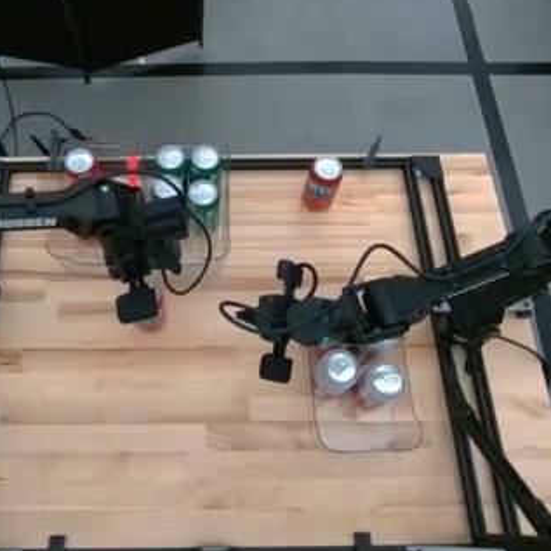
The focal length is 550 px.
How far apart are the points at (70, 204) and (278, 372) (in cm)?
38.6
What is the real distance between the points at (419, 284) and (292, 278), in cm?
19.2
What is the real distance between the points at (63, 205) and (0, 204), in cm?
7.6
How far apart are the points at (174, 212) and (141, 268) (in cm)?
12.6
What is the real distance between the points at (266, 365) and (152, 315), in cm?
18.6
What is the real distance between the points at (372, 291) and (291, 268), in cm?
13.9
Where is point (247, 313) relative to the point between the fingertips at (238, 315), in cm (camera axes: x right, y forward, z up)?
1.3, -2.1, 0.5
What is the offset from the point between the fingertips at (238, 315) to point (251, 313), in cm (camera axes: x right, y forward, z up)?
1.8, -2.7, 0.6
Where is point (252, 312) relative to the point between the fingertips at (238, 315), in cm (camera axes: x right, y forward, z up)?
2.0, -2.8, 0.9
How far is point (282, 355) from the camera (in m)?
0.825
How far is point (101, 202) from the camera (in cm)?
72.0
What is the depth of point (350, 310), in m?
0.736
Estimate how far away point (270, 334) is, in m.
0.777
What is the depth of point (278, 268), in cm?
85.2
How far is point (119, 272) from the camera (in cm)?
85.2
